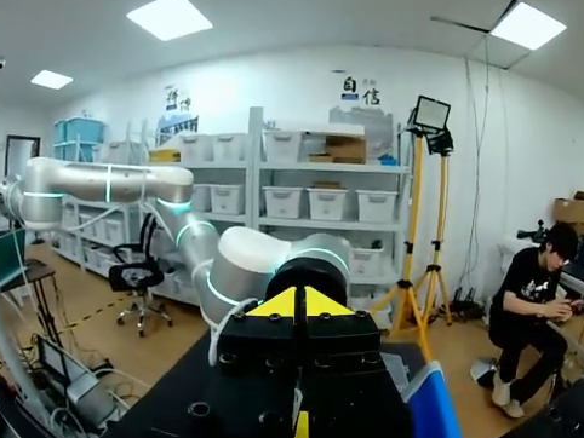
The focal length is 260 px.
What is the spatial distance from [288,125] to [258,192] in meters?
0.565

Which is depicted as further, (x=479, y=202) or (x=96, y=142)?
(x=96, y=142)

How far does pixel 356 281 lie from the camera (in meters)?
1.849

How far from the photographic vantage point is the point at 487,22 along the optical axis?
1.121m

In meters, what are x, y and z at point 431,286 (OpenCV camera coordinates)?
(1.091, 0.553, 1.755)

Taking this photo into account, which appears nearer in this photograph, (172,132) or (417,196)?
(417,196)

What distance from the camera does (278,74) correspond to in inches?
87.98

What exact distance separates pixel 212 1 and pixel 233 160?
1.349 meters

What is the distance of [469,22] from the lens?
122.6 cm

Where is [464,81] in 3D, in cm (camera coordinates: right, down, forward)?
(174.5, -135.1, 186.5)

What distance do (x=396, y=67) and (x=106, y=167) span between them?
8.157 feet

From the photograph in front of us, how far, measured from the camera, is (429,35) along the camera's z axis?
5.283 feet

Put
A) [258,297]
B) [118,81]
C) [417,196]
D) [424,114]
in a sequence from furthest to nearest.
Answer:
[118,81], [417,196], [424,114], [258,297]

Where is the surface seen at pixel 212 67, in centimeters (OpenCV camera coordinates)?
(-89.8, -165.1, 236.2)

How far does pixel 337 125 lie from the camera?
1.793 metres

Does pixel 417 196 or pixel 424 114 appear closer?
pixel 424 114

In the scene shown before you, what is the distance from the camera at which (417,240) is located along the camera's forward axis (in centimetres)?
214.8

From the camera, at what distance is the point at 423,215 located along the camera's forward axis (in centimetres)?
211.2

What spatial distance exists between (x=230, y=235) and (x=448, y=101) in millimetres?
2514

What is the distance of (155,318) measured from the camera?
1958 millimetres

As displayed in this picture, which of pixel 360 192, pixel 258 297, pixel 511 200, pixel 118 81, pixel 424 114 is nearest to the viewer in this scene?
pixel 258 297

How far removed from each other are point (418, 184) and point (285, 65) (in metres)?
1.721

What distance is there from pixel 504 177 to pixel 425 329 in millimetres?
1713
